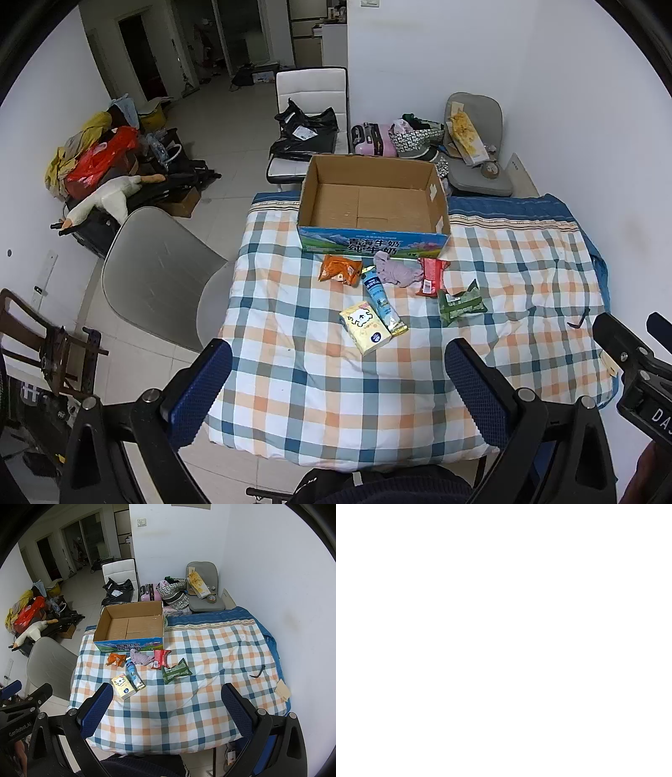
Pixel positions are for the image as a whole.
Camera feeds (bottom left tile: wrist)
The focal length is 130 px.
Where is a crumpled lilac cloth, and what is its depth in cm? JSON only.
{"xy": [140, 659], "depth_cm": 56.1}
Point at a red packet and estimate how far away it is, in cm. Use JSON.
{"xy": [159, 659], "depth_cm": 56.3}
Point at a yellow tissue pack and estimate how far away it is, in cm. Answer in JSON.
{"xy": [123, 686], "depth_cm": 46.8}
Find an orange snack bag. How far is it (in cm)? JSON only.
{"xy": [115, 660], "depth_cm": 56.7}
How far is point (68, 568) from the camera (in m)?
2.72
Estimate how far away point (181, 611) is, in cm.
132.8
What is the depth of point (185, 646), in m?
0.62
